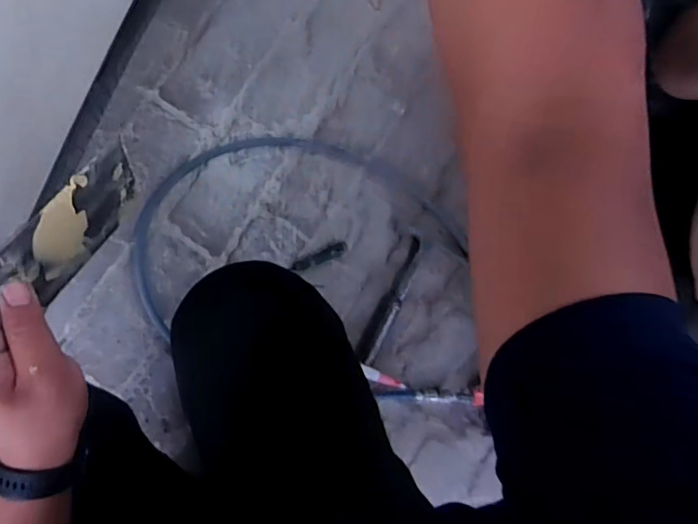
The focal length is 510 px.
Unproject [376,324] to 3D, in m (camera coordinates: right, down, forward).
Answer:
(0.049, 0.117, 0.966)

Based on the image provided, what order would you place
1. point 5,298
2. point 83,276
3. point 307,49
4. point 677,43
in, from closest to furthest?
point 5,298
point 677,43
point 83,276
point 307,49

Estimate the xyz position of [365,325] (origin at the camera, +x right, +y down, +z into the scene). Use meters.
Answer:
(0.028, 0.119, 0.966)

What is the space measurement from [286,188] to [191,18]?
1.151 feet

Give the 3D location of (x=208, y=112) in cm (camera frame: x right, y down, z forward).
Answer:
(-25.8, -27.4, 91.9)

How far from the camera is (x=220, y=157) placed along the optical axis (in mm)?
927

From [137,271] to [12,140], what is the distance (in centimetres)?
46.7

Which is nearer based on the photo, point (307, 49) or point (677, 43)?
point (677, 43)

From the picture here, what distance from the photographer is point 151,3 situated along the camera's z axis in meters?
0.592

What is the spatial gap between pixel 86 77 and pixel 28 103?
0.316ft

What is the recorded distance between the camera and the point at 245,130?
935 millimetres

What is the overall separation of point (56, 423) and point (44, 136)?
0.307 meters

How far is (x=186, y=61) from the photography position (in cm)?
91.4

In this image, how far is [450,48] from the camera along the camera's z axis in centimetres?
31.3

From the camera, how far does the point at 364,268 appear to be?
98.2 centimetres

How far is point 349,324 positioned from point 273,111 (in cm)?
42.2

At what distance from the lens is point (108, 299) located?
88.8 cm

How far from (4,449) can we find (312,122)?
764mm

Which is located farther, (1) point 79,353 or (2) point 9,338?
(1) point 79,353

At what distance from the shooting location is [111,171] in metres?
0.366

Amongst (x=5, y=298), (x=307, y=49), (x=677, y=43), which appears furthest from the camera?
(x=307, y=49)

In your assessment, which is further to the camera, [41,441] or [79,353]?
[79,353]

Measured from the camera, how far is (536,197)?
27.0cm
